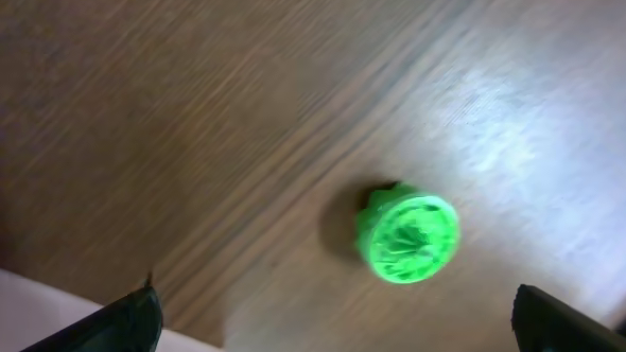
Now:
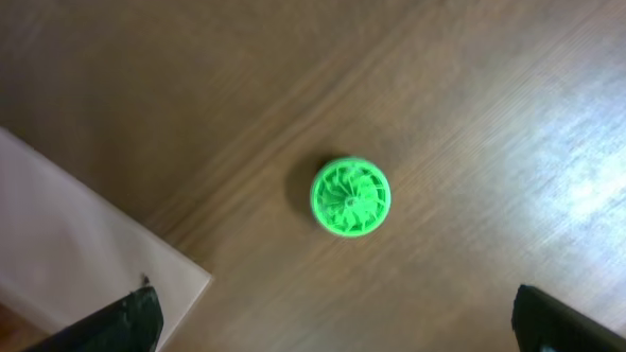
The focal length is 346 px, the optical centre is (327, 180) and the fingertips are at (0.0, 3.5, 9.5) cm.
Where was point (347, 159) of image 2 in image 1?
[411, 194]
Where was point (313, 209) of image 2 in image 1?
[366, 257]
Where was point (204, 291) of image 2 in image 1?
out of view
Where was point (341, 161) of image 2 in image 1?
[405, 199]
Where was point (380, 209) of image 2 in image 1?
[446, 246]
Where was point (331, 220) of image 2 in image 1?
[393, 270]
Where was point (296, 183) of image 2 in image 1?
[334, 221]
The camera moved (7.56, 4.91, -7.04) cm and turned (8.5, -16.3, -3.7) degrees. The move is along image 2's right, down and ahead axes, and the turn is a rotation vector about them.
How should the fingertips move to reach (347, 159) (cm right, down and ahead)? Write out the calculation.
Match in image 1: (411, 194)
Lens distortion: small
With the camera's turn undone = (411, 194) rotated by (-8.5, 16.3, 3.7) degrees = (526, 261)
Shift in x = 526 - 347 = 179 px
Pixels from centre = 526 - 327 = 199 px
Depth = (focal length * move right - pixels from centre * move ahead) / shift = (346 * 7.56 - 199 * (-7.04)) / 179 = (2615.76 - (-1400.96)) / 179 = 4016.72 / 179 = 22.4 cm
Right of the camera = (x - centre x) * depth / focal length = (347 - 327) * 22.4 / 346 = 1.3 cm
Down from the camera = (y - centre y) * depth / focal length = (159 - 180) * 22.4 / 346 = -1.4 cm
From the fingertips = (right, down, depth) - fingertips = (1.3, -1.4, 22.4) - (0.0, 3.5, 9.5) = (1.3, -4.9, 12.9) cm
Is that point where the fingertips would close? no
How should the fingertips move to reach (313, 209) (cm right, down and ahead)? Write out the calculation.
Match in image 1: (366, 257)
Lens distortion: small
With the camera's turn undone = (366, 257) rotated by (-8.5, 16.3, 3.7) degrees = (469, 328)
Shift in x = 469 - 313 = 156 px
Pixels from centre = 469 - 327 = 142 px
Depth = (focal length * move right - pixels from centre * move ahead) / shift = (346 * 7.56 - 142 * (-7.04)) / 156 = (2615.76 - (-999.68)) / 156 = 3615.44 / 156 = 23.2 cm
Right of the camera = (x - centre x) * depth / focal length = (313 - 327) * 23.2 / 346 = -0.9 cm
Down from the camera = (y - centre y) * depth / focal length = (209 - 180) * 23.2 / 346 = 1.9 cm
From the fingertips = (right, down, depth) - fingertips = (-0.9, 1.9, 23.2) - (0.0, 3.5, 9.5) = (-0.9, -1.6, 13.7) cm
Is that point where the fingertips would close? no
